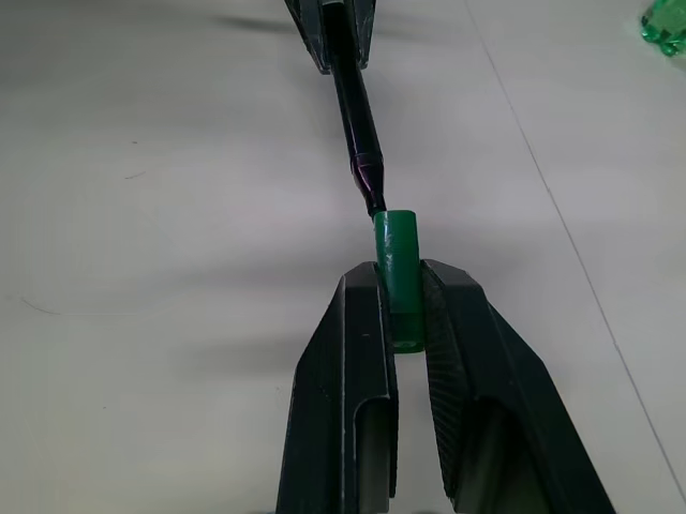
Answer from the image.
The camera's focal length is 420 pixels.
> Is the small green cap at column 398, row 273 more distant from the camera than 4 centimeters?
yep
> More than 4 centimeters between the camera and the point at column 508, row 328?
yep
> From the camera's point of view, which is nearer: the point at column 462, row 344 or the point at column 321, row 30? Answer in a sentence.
Of the point at column 462, row 344 and the point at column 321, row 30, the shallower in depth is the point at column 462, row 344.
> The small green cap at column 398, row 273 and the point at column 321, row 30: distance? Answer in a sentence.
Going straight from the small green cap at column 398, row 273 to the point at column 321, row 30 covers 11.7 centimeters.
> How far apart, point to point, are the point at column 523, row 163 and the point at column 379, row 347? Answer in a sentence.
In the real scene, the point at column 523, row 163 and the point at column 379, row 347 are separated by 27.2 centimeters, point to point.
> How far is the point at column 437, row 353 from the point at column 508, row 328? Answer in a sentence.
The straight-line distance between the point at column 437, row 353 and the point at column 508, row 328 is 1.4 centimeters.
